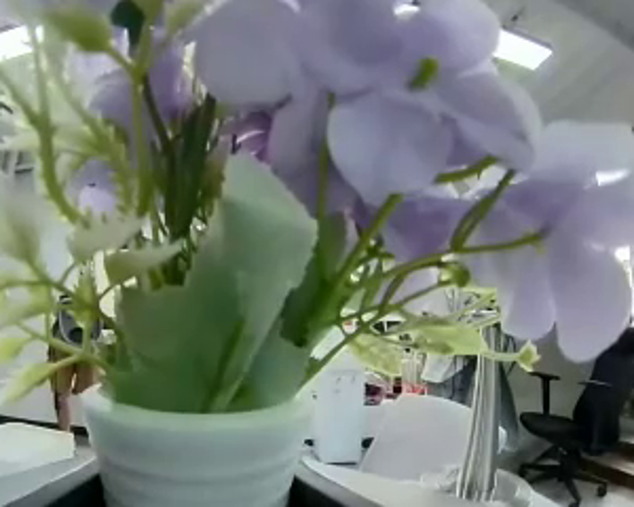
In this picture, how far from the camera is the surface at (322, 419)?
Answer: Roughly 2.22 m.
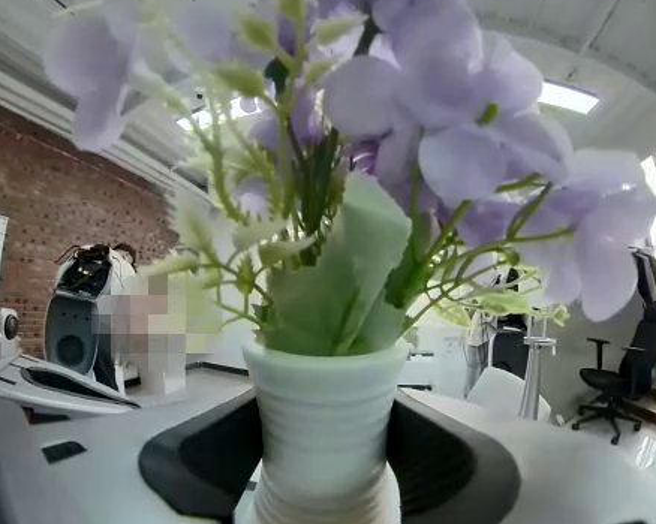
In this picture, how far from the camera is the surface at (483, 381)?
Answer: Roughly 0.71 m.
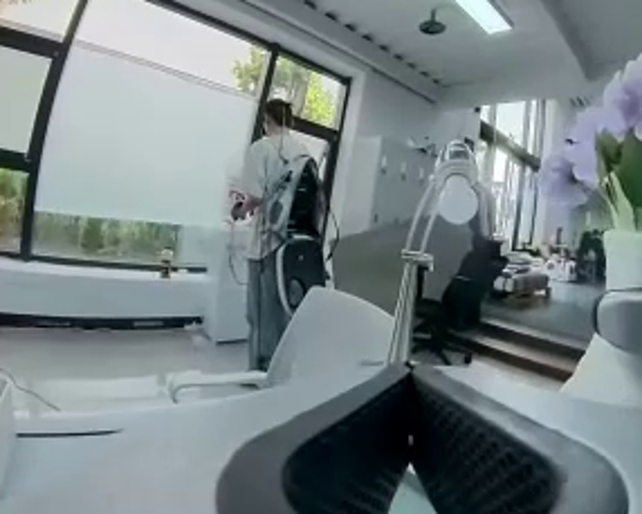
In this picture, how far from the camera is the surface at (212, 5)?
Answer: Roughly 2.35 m.
